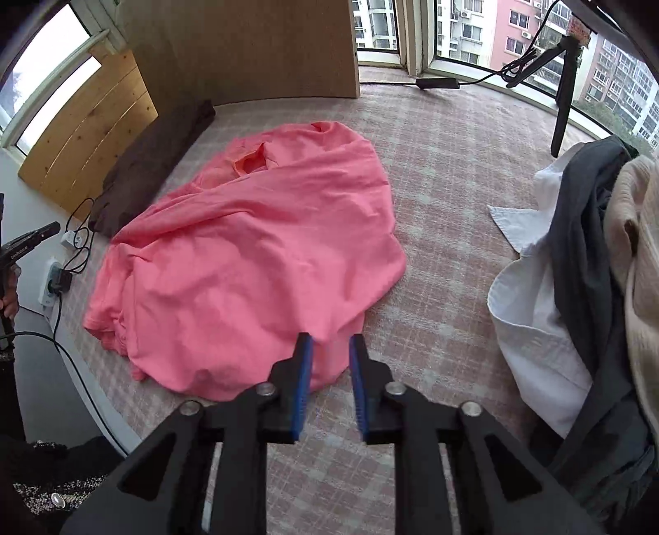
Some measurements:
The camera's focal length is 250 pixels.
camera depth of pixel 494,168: 21.5 cm
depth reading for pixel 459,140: 23.7 cm
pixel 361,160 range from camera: 23.3 cm
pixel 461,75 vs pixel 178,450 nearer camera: pixel 178,450
